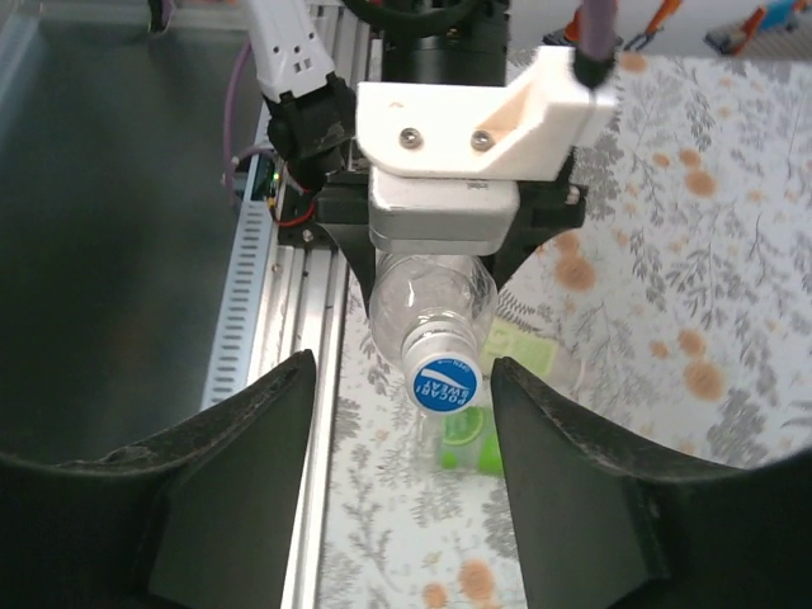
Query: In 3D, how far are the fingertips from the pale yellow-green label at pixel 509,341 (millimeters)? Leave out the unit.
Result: 328
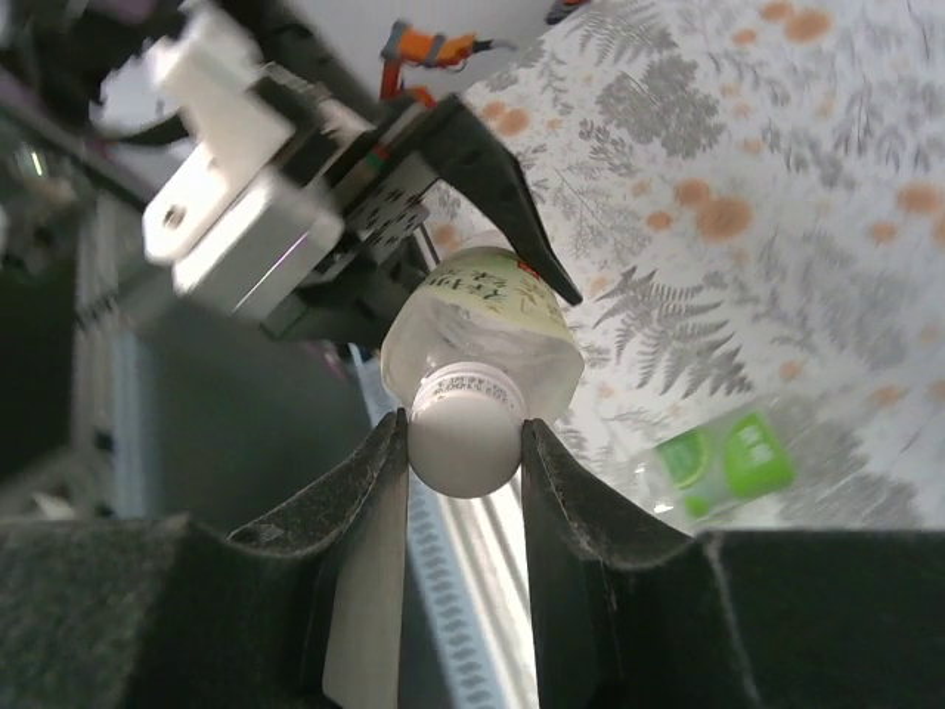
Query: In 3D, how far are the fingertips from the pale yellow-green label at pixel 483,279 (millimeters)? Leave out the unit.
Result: 79
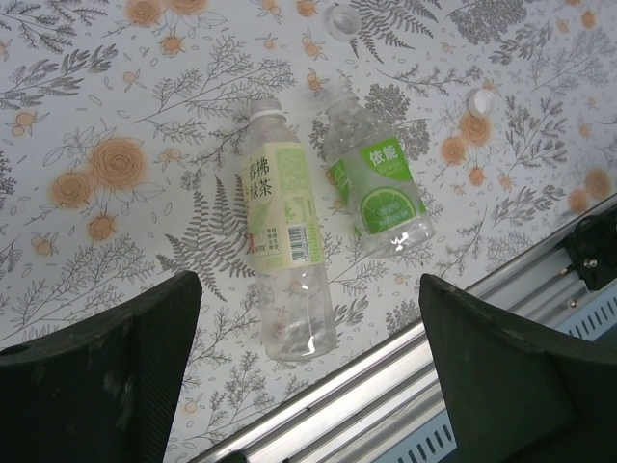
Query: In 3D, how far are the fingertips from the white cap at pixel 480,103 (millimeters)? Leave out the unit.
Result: 370
